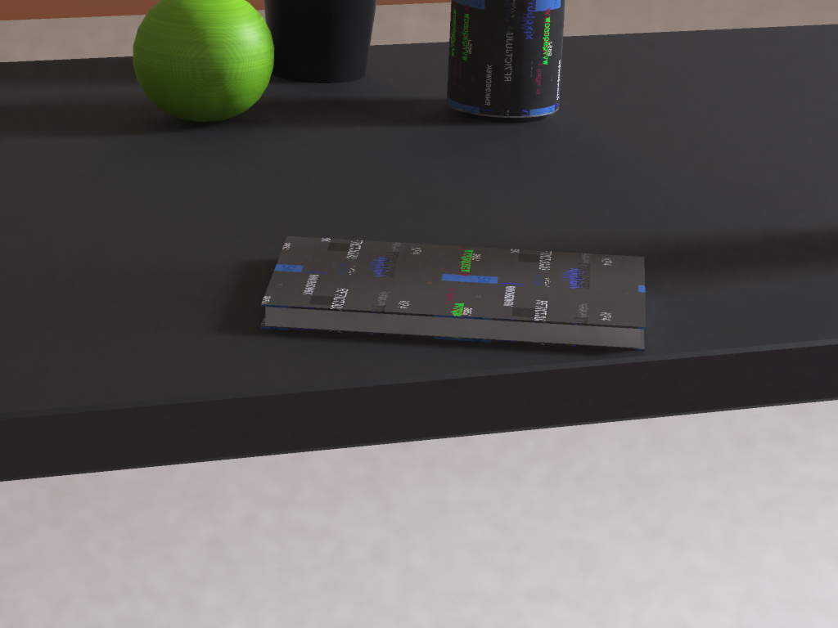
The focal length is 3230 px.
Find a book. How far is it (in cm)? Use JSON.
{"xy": [457, 293], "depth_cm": 148.5}
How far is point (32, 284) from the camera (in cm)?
151.1
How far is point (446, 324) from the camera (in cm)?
145.4
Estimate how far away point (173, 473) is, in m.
3.914
